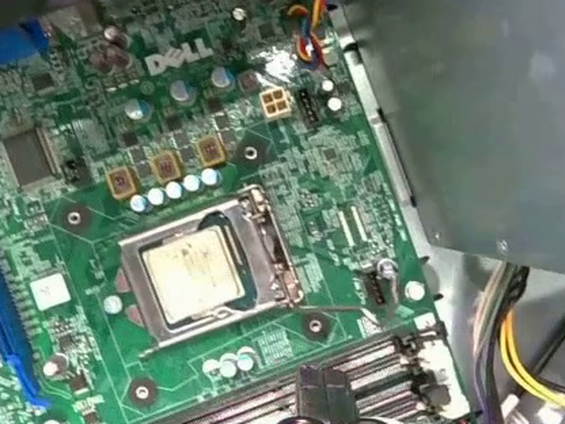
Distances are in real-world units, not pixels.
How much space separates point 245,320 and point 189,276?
0.029 m

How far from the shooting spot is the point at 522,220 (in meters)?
0.138

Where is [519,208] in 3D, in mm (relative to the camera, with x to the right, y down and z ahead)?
(61, -1, 137)

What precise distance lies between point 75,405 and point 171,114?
12.4 centimetres

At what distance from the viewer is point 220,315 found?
8.44 inches

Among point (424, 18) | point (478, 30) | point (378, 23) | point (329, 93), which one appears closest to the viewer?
point (478, 30)

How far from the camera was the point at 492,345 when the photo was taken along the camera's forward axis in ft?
0.689

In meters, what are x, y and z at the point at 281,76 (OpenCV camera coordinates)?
(0.000, -0.055, 0.220)

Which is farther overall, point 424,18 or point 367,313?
point 367,313

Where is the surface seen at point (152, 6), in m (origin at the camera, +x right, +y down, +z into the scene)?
(-0.052, -0.083, 0.219)

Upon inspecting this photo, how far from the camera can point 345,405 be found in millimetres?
137

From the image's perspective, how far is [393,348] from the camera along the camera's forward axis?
8.61 inches

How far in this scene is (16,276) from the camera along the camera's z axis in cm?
21.7

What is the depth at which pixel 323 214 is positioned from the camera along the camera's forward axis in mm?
221

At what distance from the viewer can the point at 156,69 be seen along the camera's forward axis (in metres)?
0.219

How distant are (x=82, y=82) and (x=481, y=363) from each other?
198 mm

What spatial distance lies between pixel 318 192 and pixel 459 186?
6.4cm

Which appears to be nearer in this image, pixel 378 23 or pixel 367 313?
pixel 378 23

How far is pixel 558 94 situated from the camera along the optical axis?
10.3 centimetres

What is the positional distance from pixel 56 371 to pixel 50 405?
0.048 ft

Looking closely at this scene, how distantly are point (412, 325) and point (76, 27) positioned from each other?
0.178 m

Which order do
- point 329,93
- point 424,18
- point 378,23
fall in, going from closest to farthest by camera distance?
point 424,18, point 378,23, point 329,93

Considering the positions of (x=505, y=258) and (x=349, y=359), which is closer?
(x=505, y=258)
